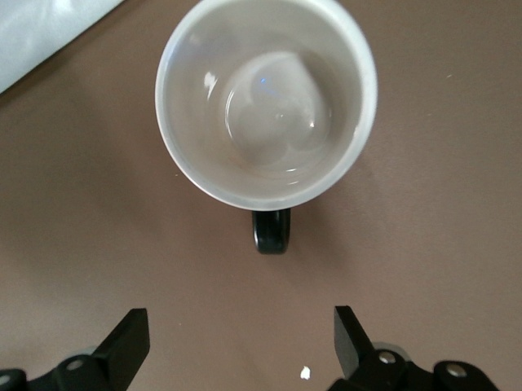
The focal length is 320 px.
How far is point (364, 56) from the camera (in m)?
0.13
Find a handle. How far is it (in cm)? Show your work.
Location: (271, 224)
Edge pixels: (254, 233), (289, 231)
Span in pixels = sqrt((289 - 254)^2 + (233 - 231)^2) = 35 px
Actual span ≈ 2.2 cm
Depth = focal length * actual span / span in pixels = 320 * 2.2 / 35 = 20.1 cm
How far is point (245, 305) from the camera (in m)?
0.24
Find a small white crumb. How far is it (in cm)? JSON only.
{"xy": [305, 374], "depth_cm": 24.3}
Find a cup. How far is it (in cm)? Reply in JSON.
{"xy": [267, 81], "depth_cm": 21.2}
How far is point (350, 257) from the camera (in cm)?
22.5
